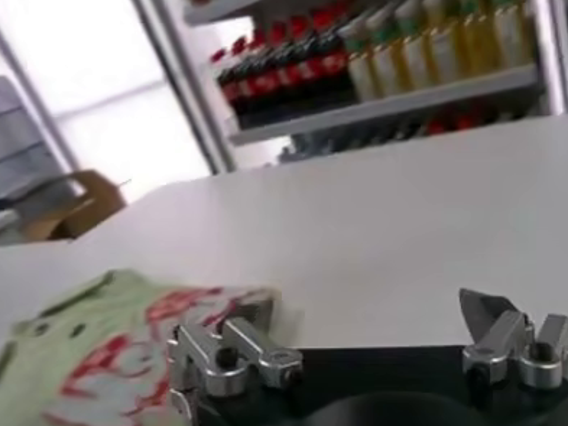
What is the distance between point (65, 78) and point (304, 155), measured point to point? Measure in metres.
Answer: 1.84
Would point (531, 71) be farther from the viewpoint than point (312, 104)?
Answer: no
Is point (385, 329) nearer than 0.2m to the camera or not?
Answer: no
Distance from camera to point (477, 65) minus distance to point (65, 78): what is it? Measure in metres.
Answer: -1.77
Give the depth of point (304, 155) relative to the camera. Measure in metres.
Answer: 1.55
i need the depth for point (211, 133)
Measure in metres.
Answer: 2.37
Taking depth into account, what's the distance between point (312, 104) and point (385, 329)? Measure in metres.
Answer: 1.03
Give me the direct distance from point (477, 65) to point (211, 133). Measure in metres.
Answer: 1.56
